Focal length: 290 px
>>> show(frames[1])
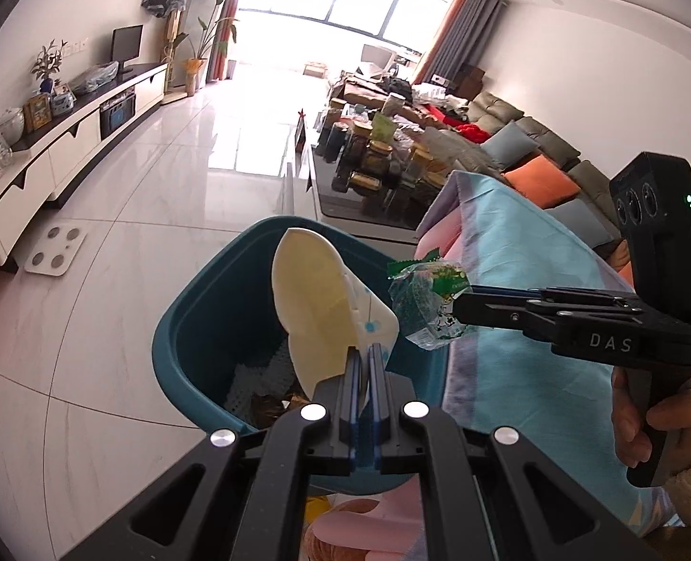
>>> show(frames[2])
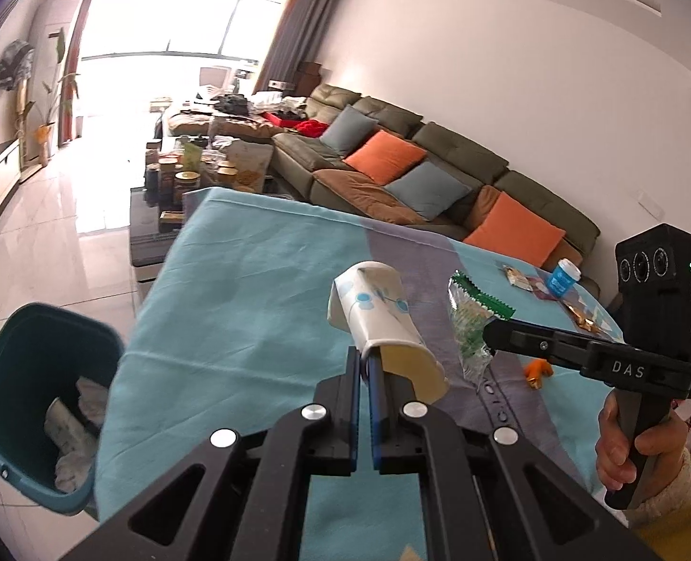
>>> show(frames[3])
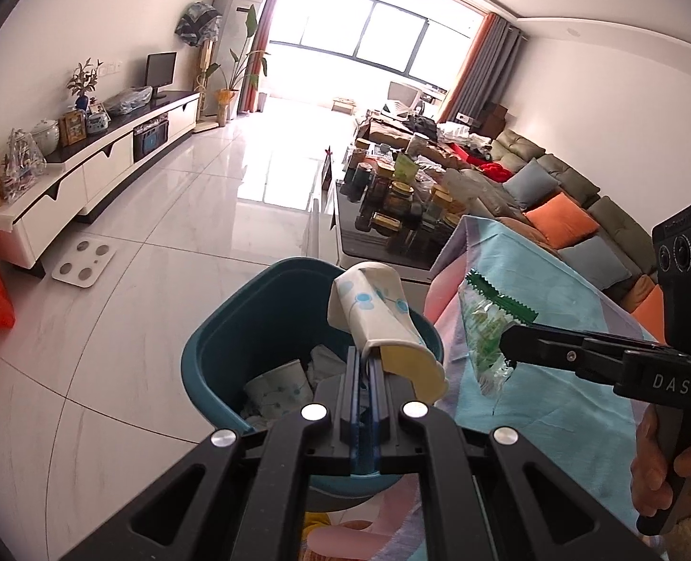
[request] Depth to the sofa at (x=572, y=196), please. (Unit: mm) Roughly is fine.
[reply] 1590 mm.
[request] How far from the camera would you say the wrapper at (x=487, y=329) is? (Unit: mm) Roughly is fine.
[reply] 157 mm.
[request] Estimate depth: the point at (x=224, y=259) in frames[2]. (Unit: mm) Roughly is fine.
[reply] 264 mm.
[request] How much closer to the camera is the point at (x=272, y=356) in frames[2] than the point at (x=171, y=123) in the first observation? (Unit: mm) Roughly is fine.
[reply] 1445 mm.
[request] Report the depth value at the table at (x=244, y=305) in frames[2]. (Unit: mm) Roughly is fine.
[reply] 231 mm.
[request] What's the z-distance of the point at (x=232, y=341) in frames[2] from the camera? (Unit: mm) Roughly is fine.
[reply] 200 mm.
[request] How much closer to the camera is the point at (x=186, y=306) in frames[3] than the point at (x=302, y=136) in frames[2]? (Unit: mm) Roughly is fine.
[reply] 1206 mm.
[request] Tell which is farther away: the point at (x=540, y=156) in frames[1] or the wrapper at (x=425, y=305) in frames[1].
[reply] The point at (x=540, y=156) in frames[1].
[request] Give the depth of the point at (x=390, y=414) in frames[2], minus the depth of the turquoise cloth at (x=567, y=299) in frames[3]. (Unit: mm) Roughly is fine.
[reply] -225 mm.
